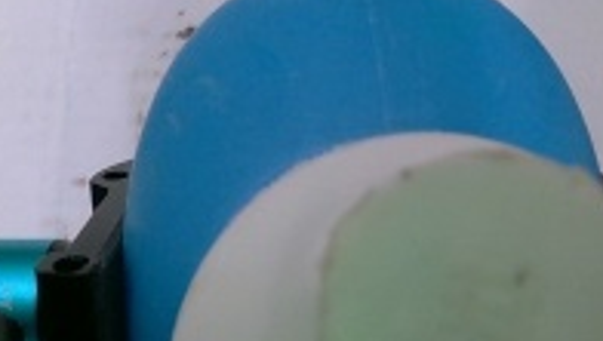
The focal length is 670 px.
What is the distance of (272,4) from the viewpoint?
92 mm

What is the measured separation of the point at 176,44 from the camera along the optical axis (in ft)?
1.105

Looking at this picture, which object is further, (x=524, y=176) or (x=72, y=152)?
(x=72, y=152)

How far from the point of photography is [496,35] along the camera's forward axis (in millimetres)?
90

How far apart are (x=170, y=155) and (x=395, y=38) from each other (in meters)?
0.032

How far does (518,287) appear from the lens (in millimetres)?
61

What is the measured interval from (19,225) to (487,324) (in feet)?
1.067

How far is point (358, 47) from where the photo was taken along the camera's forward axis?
0.083m

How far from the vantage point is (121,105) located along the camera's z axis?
1.110 feet

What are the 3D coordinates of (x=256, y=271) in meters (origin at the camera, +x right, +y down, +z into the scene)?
(-0.004, 0.010, 0.064)

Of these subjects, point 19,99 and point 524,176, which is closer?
point 524,176

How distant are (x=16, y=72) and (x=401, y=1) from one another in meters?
0.299

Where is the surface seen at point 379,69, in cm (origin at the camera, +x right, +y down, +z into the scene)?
(0.9, -1.2, 8.1)

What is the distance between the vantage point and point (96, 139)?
13.35 inches

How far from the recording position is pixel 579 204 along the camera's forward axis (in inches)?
2.43

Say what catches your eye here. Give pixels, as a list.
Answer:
- bottle (358, 130)

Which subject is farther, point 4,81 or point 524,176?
point 4,81
